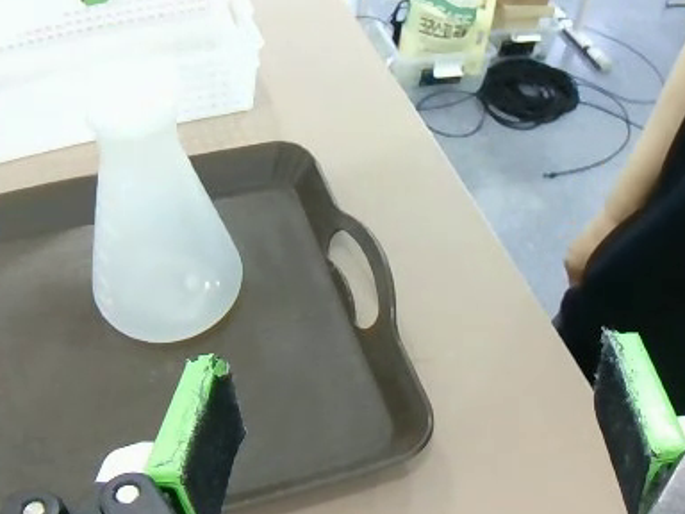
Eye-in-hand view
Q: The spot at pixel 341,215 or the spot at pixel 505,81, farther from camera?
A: The spot at pixel 505,81
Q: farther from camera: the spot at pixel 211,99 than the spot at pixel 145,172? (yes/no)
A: Yes
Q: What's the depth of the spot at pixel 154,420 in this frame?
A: ~38.5 centimetres
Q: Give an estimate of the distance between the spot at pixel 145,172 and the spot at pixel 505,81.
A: ~189.3 centimetres
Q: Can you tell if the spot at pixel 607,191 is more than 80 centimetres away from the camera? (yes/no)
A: Yes
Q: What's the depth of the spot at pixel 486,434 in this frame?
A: ~39.2 centimetres
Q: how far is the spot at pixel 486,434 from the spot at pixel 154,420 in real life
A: ~20.7 centimetres
